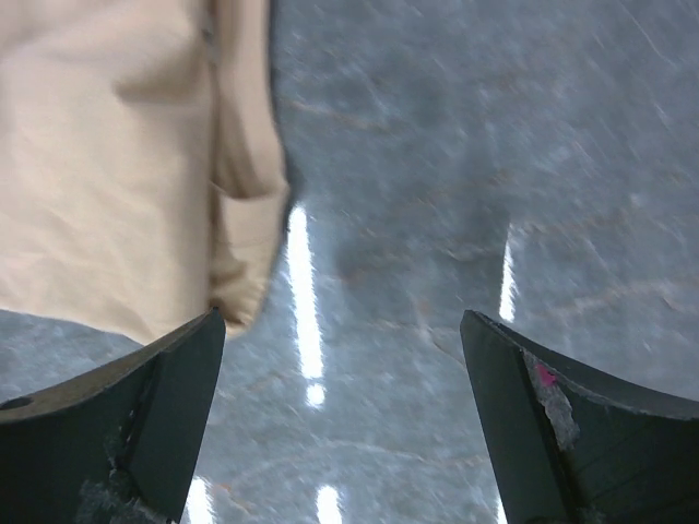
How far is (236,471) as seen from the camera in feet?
0.83

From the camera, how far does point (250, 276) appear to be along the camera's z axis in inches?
8.67

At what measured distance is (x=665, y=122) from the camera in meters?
0.18

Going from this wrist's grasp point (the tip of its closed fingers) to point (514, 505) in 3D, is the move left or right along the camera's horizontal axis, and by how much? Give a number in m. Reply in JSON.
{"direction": "right", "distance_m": 0.044}

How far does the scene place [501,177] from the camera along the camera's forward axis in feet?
0.64

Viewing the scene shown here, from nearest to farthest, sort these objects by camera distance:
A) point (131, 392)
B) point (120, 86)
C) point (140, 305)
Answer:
point (131, 392)
point (120, 86)
point (140, 305)

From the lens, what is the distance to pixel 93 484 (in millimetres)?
73

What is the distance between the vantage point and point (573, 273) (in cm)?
19.6

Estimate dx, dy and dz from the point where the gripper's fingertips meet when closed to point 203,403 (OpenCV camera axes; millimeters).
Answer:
(-41, 21, -22)

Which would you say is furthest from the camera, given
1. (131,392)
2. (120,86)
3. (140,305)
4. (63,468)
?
(140,305)

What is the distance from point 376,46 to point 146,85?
4.04 inches

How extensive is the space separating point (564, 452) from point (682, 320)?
6.08 inches

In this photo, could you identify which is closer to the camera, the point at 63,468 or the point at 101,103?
the point at 63,468

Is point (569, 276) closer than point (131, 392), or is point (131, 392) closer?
point (131, 392)

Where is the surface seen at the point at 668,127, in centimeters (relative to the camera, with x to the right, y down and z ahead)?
(13.6, -5.8, 17.9)

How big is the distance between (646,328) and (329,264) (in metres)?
0.15

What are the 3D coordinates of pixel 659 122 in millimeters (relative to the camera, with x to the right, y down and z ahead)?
(132, -60, 179)

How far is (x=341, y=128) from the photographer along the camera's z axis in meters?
0.21

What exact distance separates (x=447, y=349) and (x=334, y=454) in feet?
0.29

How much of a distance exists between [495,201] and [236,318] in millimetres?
143

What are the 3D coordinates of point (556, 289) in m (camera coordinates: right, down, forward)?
(0.098, 0.013, 0.199)

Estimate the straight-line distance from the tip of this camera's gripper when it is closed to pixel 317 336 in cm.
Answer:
8.2

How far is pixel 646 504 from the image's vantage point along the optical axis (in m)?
0.06

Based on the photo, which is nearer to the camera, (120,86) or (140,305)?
(120,86)

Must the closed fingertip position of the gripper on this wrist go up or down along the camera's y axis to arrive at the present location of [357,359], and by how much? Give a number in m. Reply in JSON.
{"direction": "down", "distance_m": 0.030}

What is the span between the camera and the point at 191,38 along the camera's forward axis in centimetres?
17.9

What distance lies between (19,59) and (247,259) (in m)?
0.14
